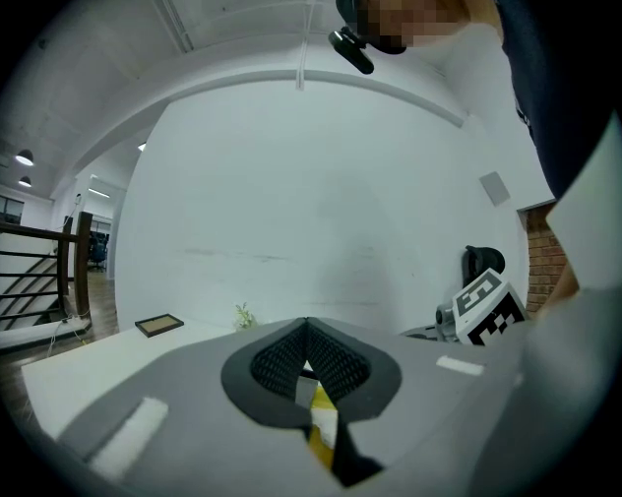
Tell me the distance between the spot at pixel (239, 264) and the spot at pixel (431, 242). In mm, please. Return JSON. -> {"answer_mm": 807}
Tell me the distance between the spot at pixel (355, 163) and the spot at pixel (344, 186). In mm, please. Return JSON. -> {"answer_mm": 129}
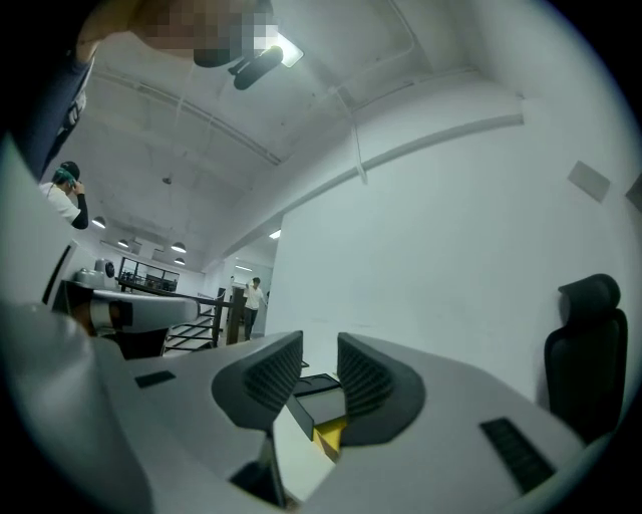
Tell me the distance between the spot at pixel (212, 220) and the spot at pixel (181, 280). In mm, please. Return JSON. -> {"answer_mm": 3486}
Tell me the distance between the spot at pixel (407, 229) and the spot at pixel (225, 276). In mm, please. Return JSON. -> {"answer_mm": 5002}
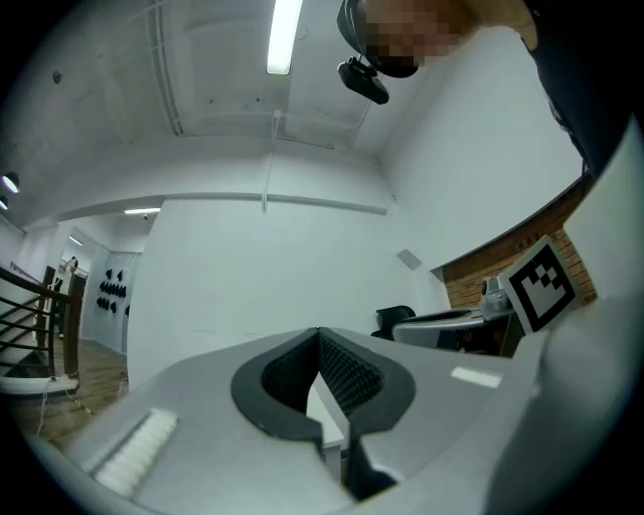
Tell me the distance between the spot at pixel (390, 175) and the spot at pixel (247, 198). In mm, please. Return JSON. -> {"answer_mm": 1724}
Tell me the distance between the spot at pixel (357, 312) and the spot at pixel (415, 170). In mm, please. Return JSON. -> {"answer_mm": 1573}
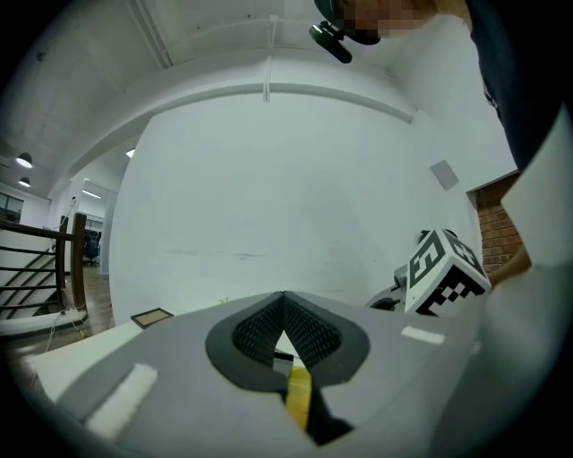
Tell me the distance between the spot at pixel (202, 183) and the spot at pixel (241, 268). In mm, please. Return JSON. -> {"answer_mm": 446}
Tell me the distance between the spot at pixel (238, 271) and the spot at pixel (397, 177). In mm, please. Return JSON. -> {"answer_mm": 991}
